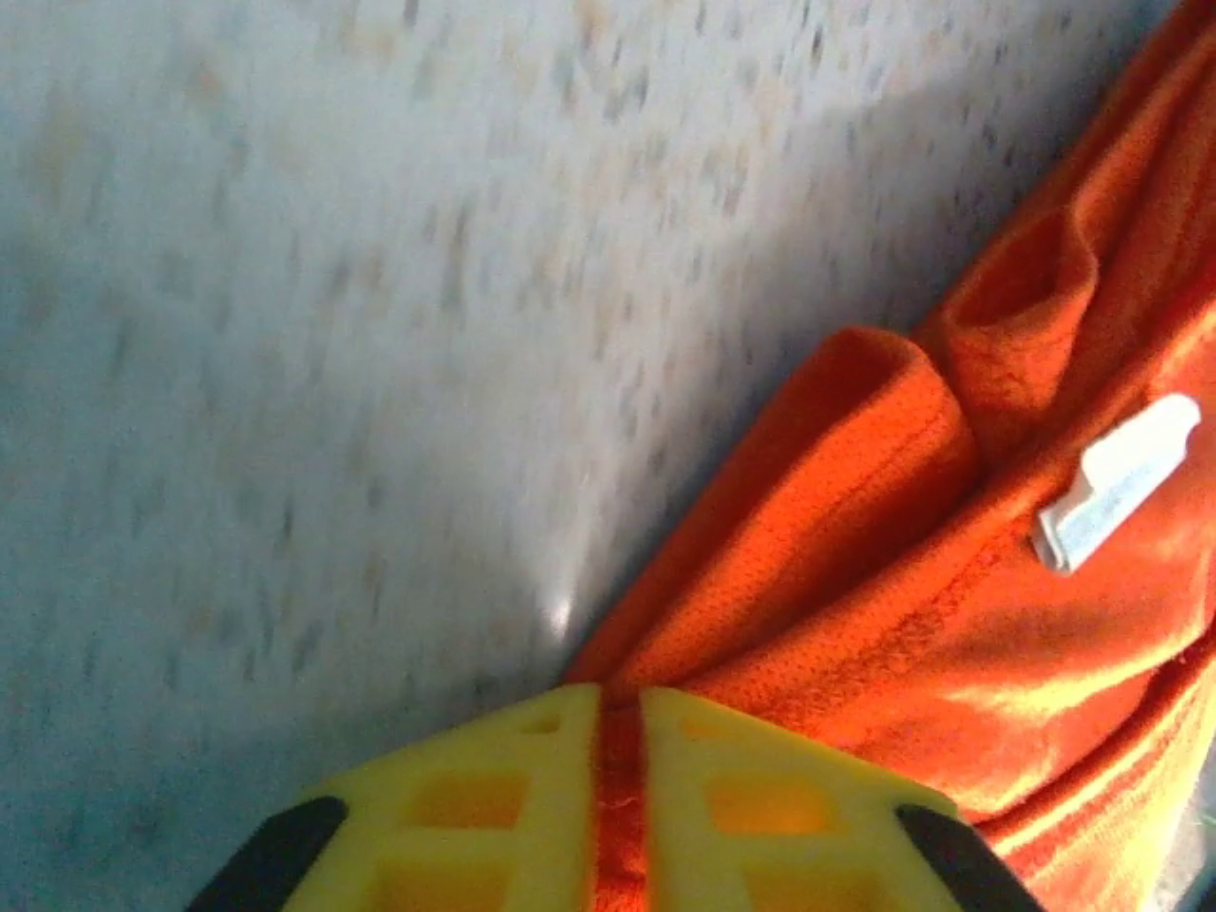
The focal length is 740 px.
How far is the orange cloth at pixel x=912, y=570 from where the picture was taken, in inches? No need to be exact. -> 4 in
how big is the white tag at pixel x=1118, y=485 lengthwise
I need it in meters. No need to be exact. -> 0.03 m
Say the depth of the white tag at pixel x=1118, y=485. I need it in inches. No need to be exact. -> 4 in
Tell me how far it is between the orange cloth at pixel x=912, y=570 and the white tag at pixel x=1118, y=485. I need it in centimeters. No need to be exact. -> 3 cm
